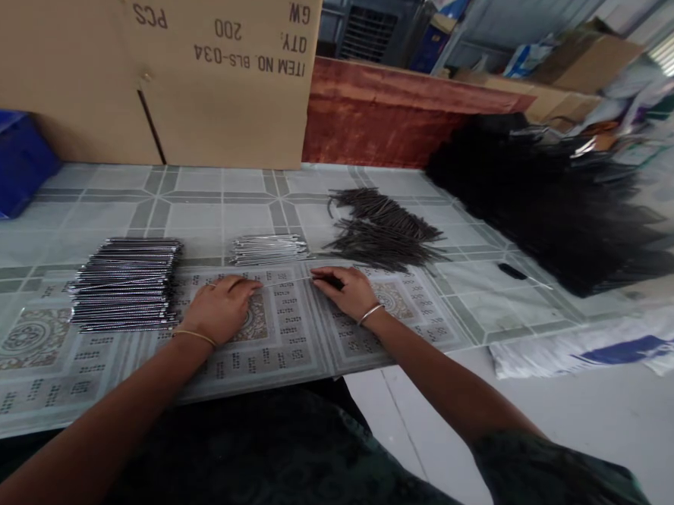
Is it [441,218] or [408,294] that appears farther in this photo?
[441,218]

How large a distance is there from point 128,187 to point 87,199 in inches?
3.19

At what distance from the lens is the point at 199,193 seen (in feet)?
1.750

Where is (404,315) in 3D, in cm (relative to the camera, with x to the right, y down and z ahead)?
(11.6, 14.6, 43.1)

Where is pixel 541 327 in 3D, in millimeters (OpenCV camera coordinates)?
(395, 195, 505)

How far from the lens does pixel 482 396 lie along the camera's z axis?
0.289 m

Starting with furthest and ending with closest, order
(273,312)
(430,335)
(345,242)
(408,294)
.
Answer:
1. (345,242)
2. (408,294)
3. (430,335)
4. (273,312)

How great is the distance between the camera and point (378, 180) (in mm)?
774

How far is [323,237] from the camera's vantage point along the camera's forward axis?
51.9cm

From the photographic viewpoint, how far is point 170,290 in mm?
343

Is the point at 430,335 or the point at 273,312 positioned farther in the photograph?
the point at 430,335

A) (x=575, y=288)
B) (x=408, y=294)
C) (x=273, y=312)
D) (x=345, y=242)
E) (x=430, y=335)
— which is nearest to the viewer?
(x=273, y=312)

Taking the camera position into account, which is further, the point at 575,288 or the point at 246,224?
the point at 575,288

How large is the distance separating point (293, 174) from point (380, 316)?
0.564 meters

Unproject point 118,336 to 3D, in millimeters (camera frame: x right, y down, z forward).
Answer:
(-291, 149, 287)

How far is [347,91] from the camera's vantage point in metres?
0.589

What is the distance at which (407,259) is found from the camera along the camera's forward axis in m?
0.538

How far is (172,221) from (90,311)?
24.9 centimetres

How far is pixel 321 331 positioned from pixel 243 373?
12.8 cm

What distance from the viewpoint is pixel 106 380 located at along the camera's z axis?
0.252m

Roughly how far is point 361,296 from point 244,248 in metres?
0.238

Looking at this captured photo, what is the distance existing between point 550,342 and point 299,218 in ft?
4.012

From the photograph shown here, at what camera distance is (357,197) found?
0.619 meters
